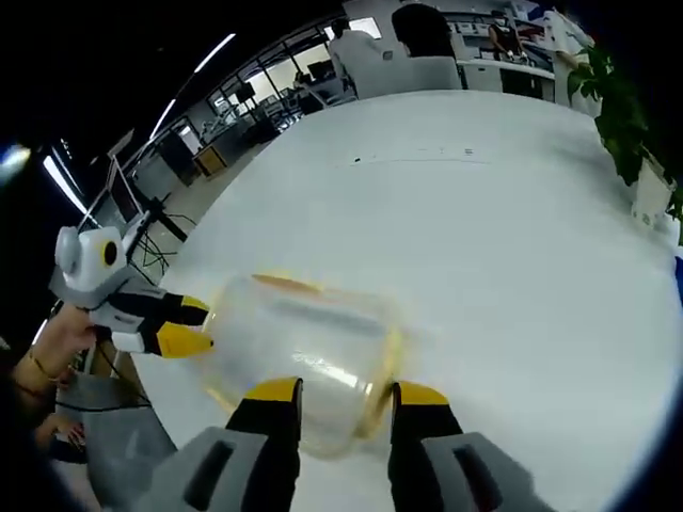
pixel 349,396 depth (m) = 0.175
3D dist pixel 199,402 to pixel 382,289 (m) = 0.281
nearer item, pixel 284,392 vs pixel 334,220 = pixel 284,392
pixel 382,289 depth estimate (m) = 0.224
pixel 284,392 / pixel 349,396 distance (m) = 0.106
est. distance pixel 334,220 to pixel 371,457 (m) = 0.289
